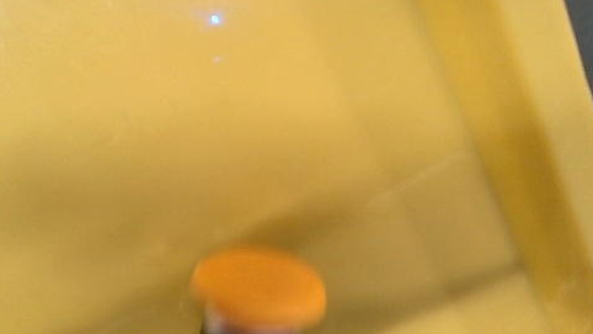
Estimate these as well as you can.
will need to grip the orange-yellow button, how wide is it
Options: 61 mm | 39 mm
39 mm
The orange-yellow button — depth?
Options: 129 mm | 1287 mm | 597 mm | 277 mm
129 mm
